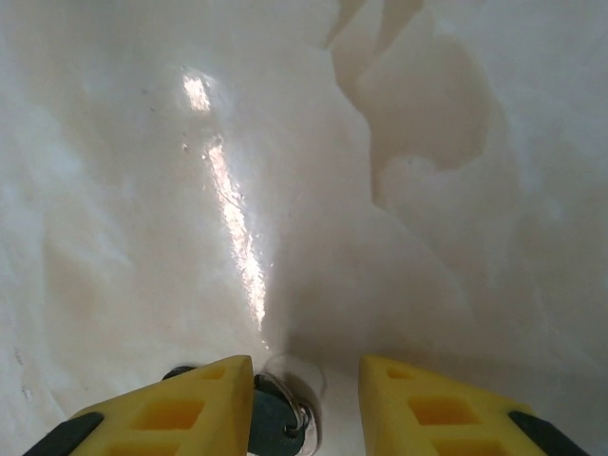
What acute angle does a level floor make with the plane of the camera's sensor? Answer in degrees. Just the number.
22

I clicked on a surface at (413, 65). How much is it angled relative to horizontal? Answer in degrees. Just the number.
0

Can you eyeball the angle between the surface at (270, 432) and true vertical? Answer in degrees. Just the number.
76

